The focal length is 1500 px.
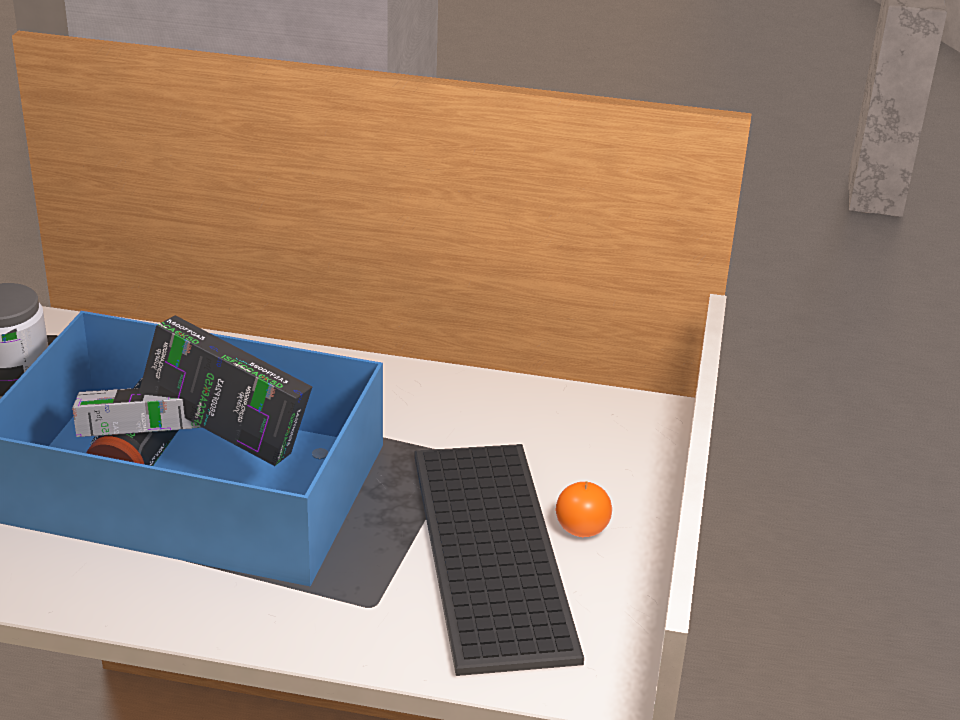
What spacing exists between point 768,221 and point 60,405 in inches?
107.81

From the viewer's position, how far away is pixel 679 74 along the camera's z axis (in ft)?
16.399

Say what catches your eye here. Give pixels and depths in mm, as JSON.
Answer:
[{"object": "keyboard", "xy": [495, 562], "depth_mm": 1606}]

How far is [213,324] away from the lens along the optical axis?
2.196 meters

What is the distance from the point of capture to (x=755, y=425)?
334.2cm

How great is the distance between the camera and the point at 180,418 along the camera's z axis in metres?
1.670

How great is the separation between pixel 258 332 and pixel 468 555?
2.292 feet

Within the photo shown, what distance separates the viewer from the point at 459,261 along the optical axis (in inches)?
80.93

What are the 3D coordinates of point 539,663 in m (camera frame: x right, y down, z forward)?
(0.059, 0.303, 1.493)

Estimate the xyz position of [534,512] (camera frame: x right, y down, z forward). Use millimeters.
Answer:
(61, 171, 1678)

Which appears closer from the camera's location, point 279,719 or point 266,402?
point 266,402

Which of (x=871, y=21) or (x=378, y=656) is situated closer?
(x=378, y=656)

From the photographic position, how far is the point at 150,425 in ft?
5.474

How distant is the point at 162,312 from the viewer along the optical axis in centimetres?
220.2

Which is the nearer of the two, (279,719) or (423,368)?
(423,368)

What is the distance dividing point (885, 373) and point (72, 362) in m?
2.266

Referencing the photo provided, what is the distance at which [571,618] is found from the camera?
154.2 cm

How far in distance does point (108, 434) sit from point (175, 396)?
3.39 inches
